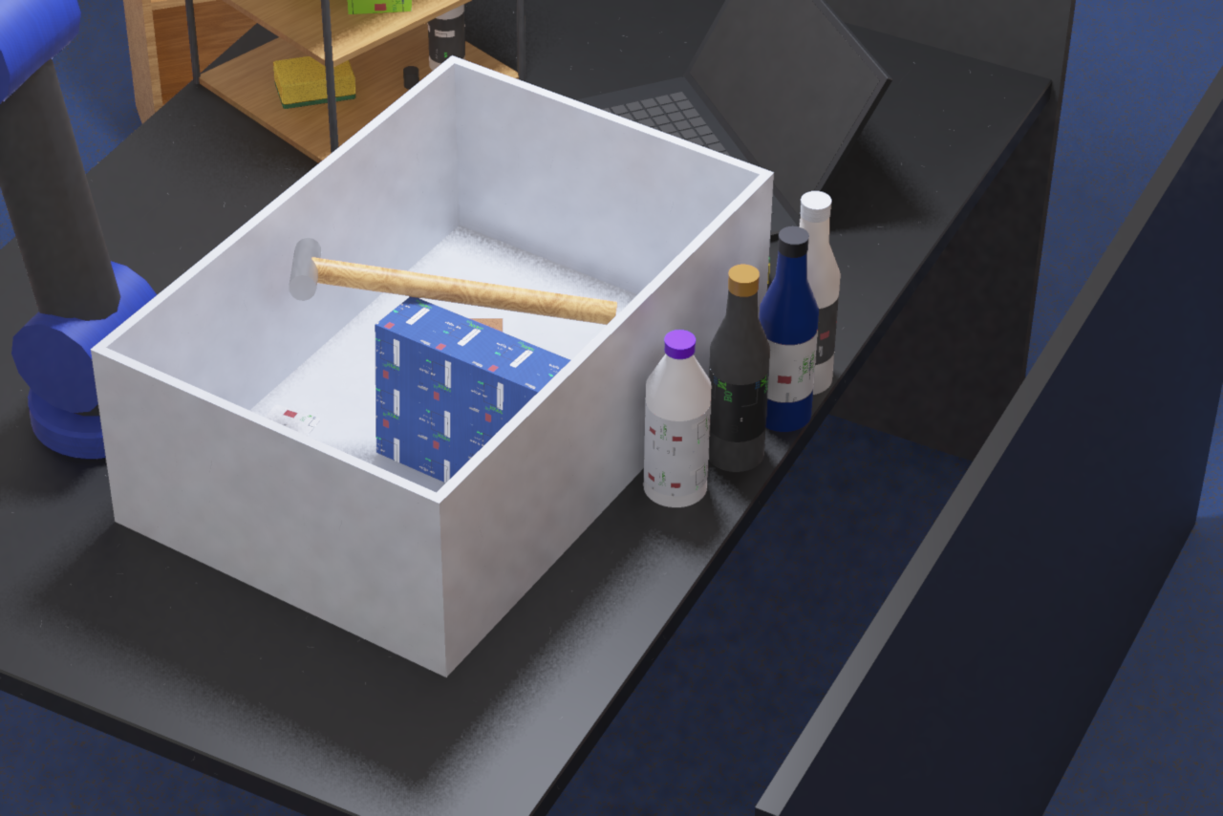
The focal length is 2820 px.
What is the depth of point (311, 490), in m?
2.597
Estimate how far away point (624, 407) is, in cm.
277.9
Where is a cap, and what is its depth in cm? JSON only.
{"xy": [411, 76], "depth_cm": 336.9}
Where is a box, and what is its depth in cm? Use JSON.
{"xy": [449, 385], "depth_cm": 276.8}
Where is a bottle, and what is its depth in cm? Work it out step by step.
Location: (676, 425)
Edges: (645, 417), (709, 419)
Size in the image = √((709 − 645)² + (419 − 417)²) = 64 px
Physical size ≈ 6.3 cm
Distance from the camera = focal length × physical size ÷ size in the image = 2820 × 6.3 ÷ 64 = 277.6 cm
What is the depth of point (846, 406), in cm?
389.9
